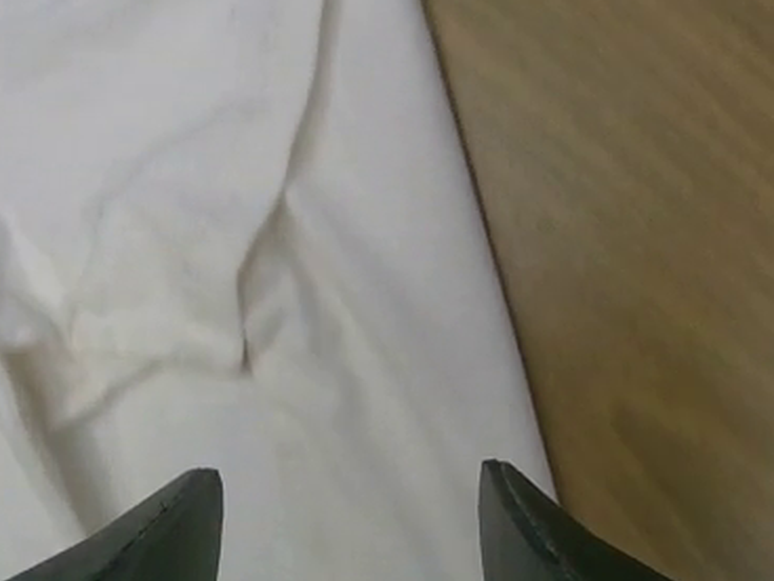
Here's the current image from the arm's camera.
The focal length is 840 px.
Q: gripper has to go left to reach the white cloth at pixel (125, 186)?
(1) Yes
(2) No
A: 1
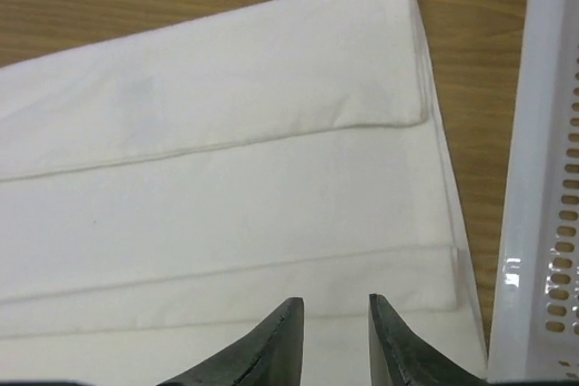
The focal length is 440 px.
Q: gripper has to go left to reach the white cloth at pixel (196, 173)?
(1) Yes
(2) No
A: 1
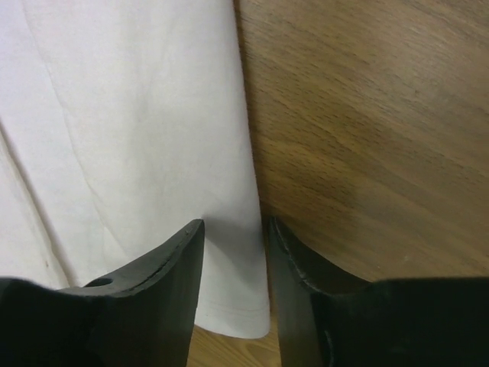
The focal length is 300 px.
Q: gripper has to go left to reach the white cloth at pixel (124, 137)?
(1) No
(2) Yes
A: 2
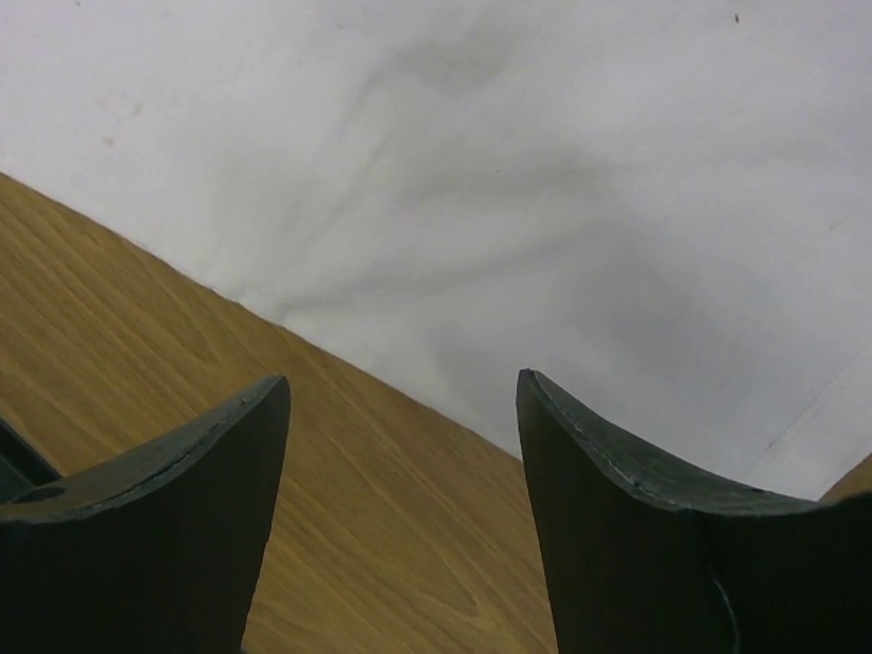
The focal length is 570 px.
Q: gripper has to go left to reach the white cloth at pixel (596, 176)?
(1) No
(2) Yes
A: 1
